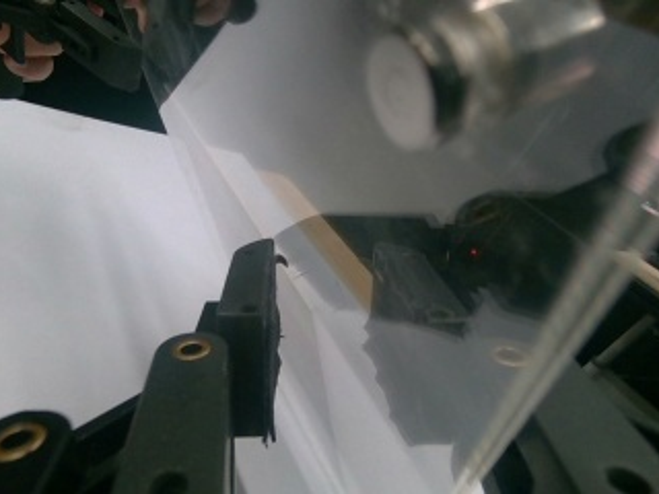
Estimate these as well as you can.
<question>The spot at (116, 287) — depth?</question>
<answer>~13.6 inches</answer>
<question>Please tell me the depth of the spot at (627, 346) as seen from the camera.</question>
<answer>~58.5 inches</answer>
<question>From where this photo was taken, how far away is the spot at (145, 254)?</question>
<answer>~15.6 inches</answer>
<question>Is the camera more than 100 inches away from the spot at (592, 367)? Return a boolean.</question>
<answer>false</answer>
<question>The spot at (42, 373) or the spot at (112, 60), farther from camera?</question>
<answer>the spot at (42, 373)</answer>
